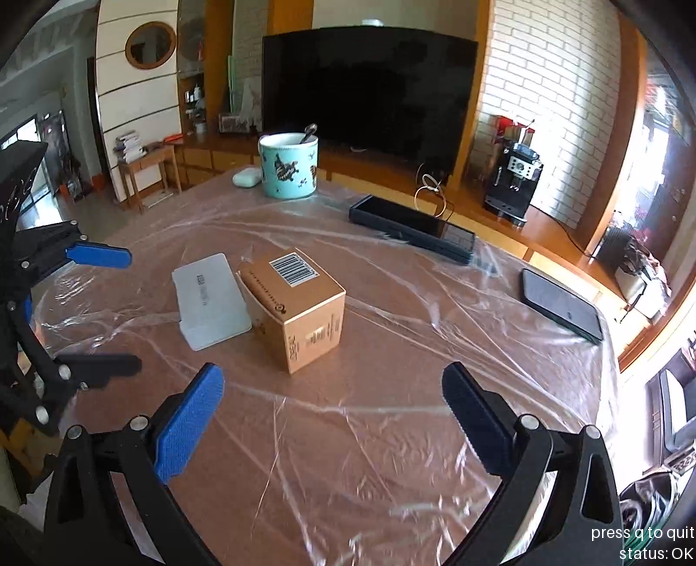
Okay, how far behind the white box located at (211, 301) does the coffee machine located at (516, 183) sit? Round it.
By about 0.74 meters.
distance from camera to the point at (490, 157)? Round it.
It's 1.23 meters away.
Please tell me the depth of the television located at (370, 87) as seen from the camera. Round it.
The camera is 1.07 meters from the television located at (370, 87).
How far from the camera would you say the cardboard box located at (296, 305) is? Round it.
0.15 meters, roughly.
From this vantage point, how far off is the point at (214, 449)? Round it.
0.14 meters.
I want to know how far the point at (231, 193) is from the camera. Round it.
About 0.37 meters.
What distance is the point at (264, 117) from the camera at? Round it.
I'd say 1.45 meters.
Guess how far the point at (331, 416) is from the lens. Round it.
About 0.16 meters from the camera.
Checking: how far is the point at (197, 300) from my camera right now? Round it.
About 0.19 meters.
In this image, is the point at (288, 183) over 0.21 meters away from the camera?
Yes.
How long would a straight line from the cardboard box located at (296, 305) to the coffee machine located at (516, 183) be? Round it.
I get 1.25 meters.
